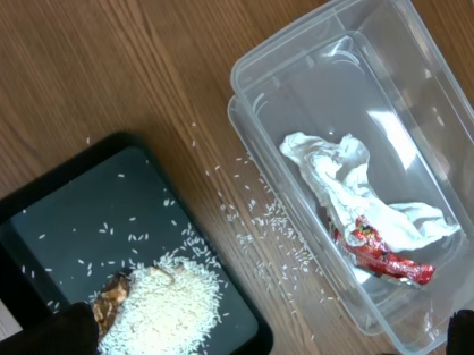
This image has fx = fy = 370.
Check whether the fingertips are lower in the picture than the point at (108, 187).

Yes

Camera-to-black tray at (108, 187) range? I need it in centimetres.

38.2 centimeters

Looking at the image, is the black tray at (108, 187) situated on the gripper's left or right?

Left

